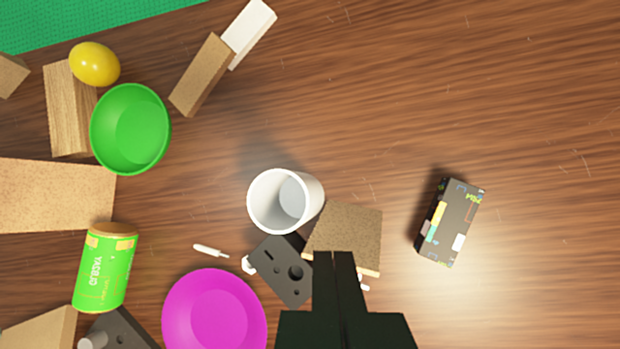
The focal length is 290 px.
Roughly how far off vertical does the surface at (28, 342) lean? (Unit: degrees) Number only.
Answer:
64
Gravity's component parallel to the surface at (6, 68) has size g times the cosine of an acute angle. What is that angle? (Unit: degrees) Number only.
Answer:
26
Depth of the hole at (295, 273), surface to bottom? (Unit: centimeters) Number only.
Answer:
1.8
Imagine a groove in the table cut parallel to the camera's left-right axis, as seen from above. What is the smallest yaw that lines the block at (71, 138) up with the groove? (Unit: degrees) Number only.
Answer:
81
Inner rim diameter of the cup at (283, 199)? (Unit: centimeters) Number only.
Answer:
6.5
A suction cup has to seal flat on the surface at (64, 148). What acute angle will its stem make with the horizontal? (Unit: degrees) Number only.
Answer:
89
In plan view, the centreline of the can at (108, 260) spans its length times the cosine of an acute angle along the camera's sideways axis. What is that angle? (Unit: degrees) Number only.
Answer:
76
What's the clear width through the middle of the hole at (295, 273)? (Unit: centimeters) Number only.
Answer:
2.0
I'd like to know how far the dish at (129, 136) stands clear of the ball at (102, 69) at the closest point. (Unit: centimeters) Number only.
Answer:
1.8
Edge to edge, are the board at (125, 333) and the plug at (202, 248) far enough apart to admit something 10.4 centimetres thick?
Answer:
yes
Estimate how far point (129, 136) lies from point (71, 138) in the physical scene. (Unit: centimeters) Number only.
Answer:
8.4
